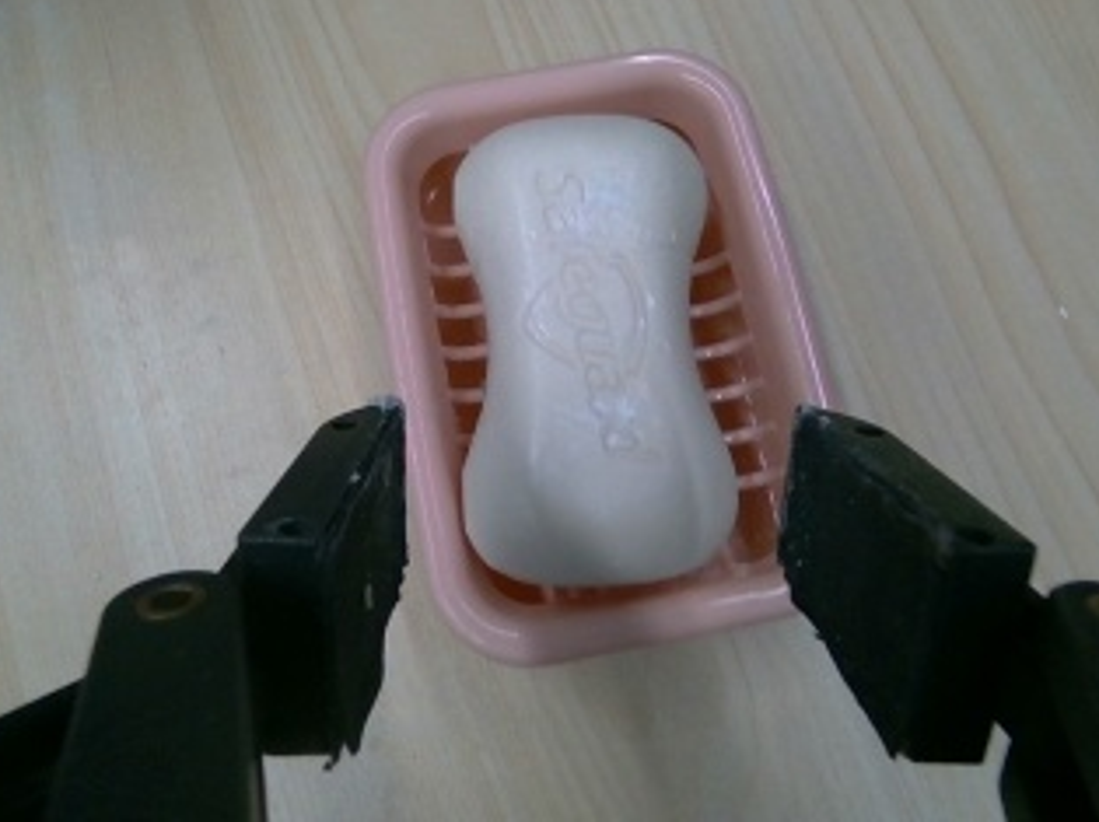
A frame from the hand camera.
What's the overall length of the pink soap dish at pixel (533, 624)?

roughly 11.8 cm

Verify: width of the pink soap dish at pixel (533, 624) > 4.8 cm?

yes

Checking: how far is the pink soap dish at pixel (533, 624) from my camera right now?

roughly 14.0 cm

